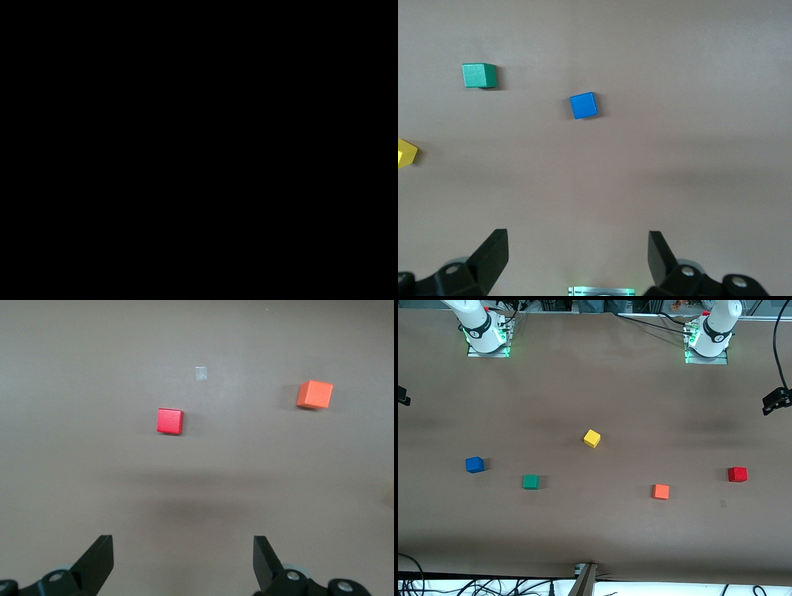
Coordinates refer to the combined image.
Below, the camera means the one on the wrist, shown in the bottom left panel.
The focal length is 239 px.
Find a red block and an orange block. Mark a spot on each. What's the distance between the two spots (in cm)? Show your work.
Red block: at (170, 421), depth ≈ 50.2 cm
Orange block: at (314, 394), depth ≈ 48.5 cm
Difference across the image ≈ 30.0 cm
Depth difference = 50.2 − 48.5 = 1.7 cm
Total distance = √(difference across the image² + depth difference²) = √(30.0² + 1.7²) = 30.0 cm
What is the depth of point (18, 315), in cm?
53.0
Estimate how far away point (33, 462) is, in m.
0.570
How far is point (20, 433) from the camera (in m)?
0.562
